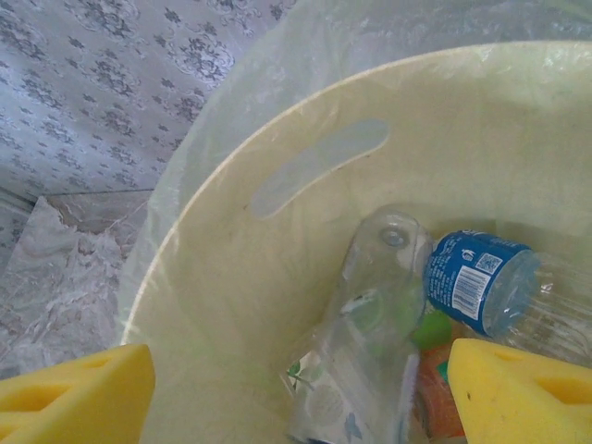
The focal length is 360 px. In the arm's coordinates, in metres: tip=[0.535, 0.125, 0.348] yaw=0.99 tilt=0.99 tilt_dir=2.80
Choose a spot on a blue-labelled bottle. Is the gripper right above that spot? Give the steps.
Blue-labelled bottle: pixel (521, 296)
Where the gripper would land: (386, 393)
Gap right in the picture ≈ 0.089 m
Gap up in the picture ≈ 0.051 m
Picture right, in the arm's axes = (cos(yaw), sin(yaw)) = (cos(0.99), sin(0.99)) = (0.549, 0.836)
Picture up, in the arm's axes = (-sin(yaw), cos(yaw)) = (-0.836, 0.549)
Move = gap right * picture right + gap up * picture up = 0.089 * (0.549, 0.836) + 0.051 * (-0.836, 0.549) = (0.006, 0.102) m
Goal = tip + move = (0.535, 0.125) + (0.006, 0.102) = (0.541, 0.227) m
Length of the move = sqrt(0.006^2 + 0.102^2) = 0.102 m
Lined up (within 0.02 m)? 0.102 >= 0.02, so no
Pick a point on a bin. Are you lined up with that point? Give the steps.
Bin: pixel (472, 136)
Where the gripper would land: (386, 393)
Gap right in the picture ≈ 0.072 m
Gap up in the picture ≈ 0.117 m
Picture right, in the arm's axes = (cos(yaw), sin(yaw)) = (cos(0.99), sin(0.99)) = (0.549, 0.836)
Picture up, in the arm's axes = (-sin(yaw), cos(yaw)) = (-0.836, 0.549)
Move = gap right * picture right + gap up * picture up = 0.072 * (0.549, 0.836) + 0.117 * (-0.836, 0.549) = (-0.058, 0.124) m
Goal = tip + move = (0.535, 0.125) + (-0.058, 0.124) = (0.477, 0.249) m
Length of the move = sqrt((-0.058)^2 + 0.124^2) = 0.137 m
Lined up (within 0.02 m)? 0.137 >= 0.02, so no
